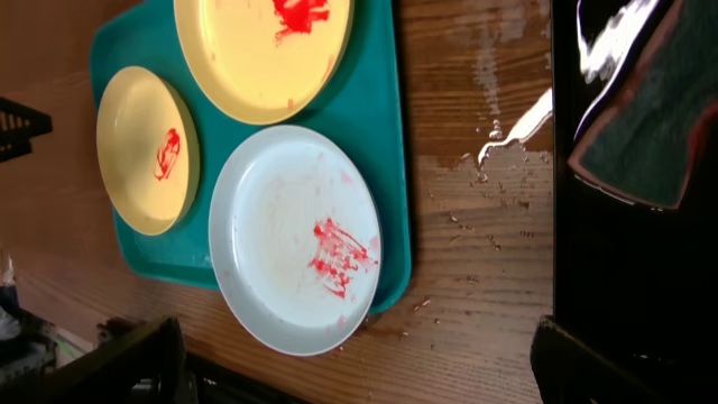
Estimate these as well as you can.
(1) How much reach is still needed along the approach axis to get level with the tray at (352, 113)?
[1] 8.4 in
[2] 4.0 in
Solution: 1
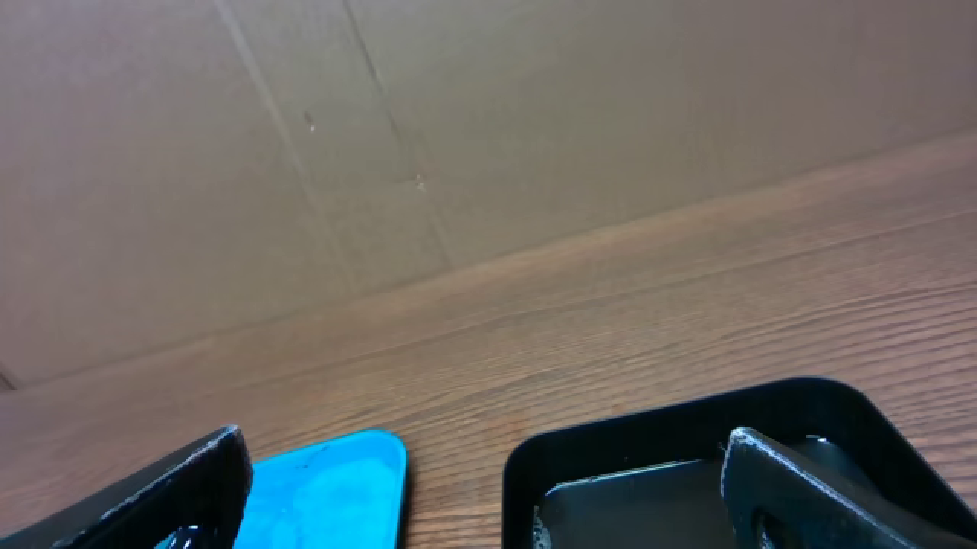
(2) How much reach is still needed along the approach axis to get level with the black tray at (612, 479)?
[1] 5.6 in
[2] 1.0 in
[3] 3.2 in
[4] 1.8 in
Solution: 1
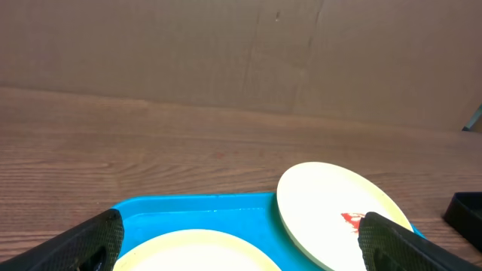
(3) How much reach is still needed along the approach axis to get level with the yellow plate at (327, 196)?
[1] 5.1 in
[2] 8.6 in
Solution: 2
